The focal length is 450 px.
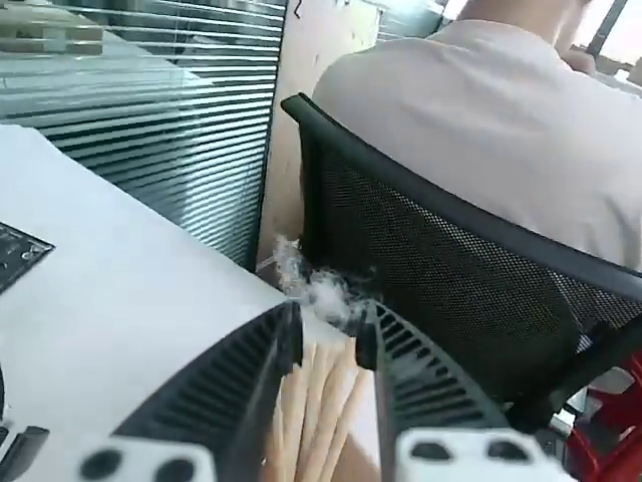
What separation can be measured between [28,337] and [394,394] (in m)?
0.407

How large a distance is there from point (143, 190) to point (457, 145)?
0.746m

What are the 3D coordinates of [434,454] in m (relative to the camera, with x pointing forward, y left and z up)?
(0.076, -0.020, -0.036)

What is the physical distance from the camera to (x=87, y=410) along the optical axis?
0.359m

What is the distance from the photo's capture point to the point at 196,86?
978 millimetres

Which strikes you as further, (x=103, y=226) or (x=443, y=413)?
(x=103, y=226)

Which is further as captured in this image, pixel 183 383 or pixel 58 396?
pixel 58 396

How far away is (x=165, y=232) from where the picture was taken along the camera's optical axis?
562mm

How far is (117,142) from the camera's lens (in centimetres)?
89.2

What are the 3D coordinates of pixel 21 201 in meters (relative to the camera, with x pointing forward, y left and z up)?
(0.542, 0.348, 0.038)

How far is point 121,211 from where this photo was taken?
1.887 ft

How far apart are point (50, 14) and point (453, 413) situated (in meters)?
0.838

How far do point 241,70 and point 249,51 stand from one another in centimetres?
4.7

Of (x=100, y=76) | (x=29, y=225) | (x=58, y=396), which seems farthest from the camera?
(x=100, y=76)

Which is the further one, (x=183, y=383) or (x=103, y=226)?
(x=103, y=226)

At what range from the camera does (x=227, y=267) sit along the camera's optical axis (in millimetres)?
537

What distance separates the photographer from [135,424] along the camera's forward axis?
3.30 inches

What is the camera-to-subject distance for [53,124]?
2.582 feet

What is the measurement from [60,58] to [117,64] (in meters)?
0.100

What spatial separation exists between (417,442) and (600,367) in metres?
0.493

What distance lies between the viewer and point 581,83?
0.427 metres

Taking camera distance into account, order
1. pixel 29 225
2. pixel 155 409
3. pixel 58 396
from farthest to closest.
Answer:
pixel 29 225, pixel 58 396, pixel 155 409

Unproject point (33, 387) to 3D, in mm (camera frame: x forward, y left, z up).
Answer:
(363, 224, -122)
